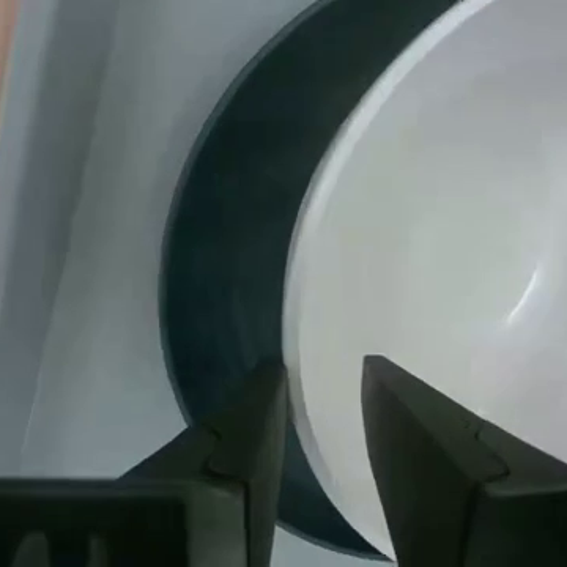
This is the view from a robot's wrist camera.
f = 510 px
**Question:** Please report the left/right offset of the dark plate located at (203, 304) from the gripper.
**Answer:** I'd say 3.3 cm left.

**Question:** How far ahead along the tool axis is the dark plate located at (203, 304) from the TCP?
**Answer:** 5.1 cm in the pointing direction.

